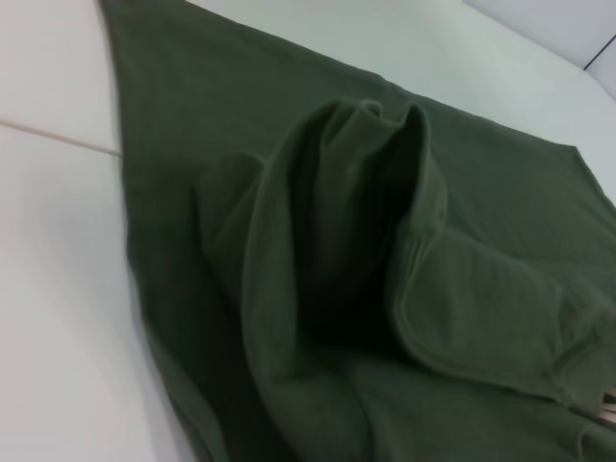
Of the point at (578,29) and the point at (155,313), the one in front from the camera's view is the point at (155,313).
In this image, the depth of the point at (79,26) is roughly thirteen inches.
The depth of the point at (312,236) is nine inches.
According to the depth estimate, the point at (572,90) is thirty-five inches from the camera.
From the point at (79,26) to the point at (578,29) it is thirty-six inches.
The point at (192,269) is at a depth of ten inches.
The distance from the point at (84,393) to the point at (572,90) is thirty-four inches.
